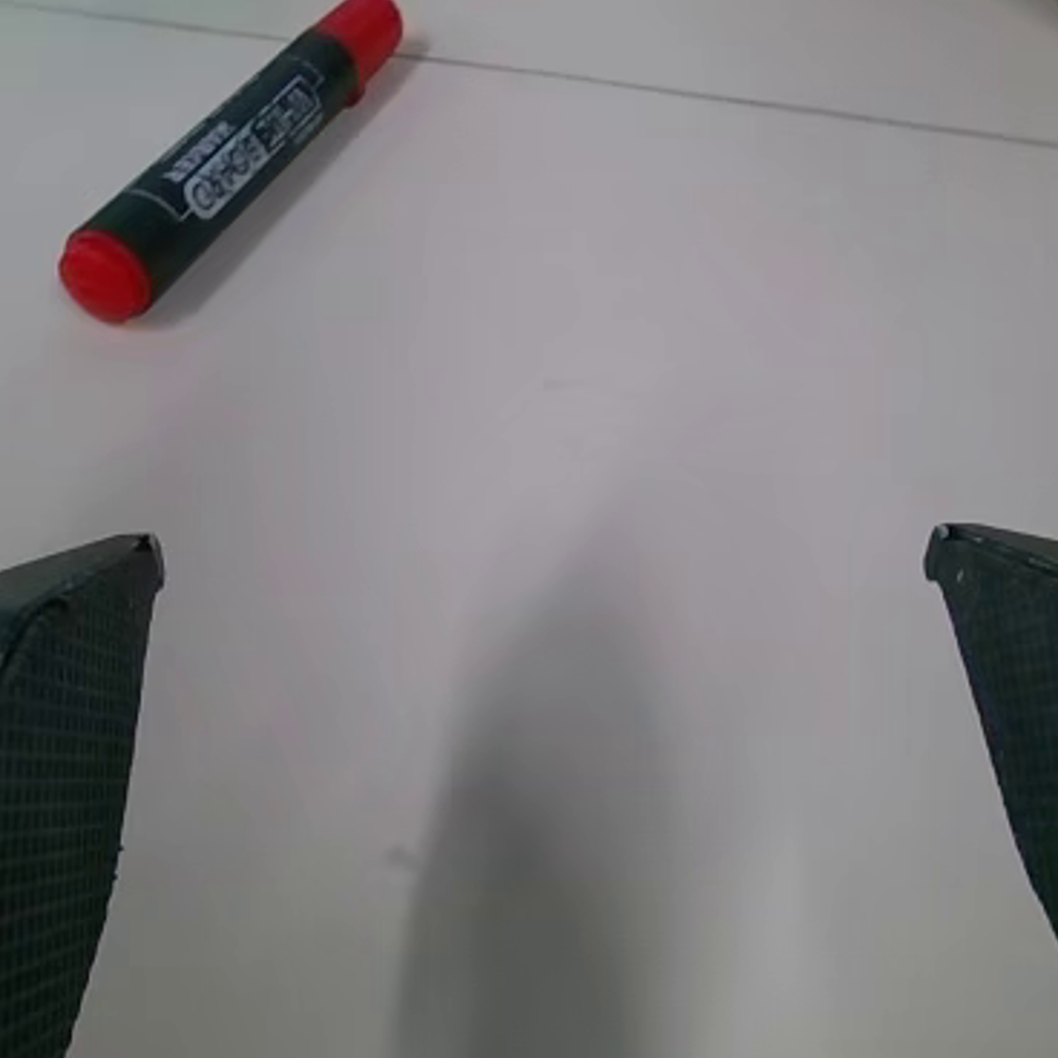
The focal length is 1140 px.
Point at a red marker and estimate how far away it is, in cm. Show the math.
Position in the image: (231, 150)
Endpoints: (202, 120), (267, 186)
Apparent span = √((267 − 202)² + (186 − 120)²) = 93 px
True span ≈ 1.9 cm
Distance = focal length × true span ÷ apparent span = 1140 × 1.9 ÷ 93 = 23.3 cm
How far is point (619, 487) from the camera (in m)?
0.176
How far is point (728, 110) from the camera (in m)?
0.263
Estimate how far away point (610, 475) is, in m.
0.178
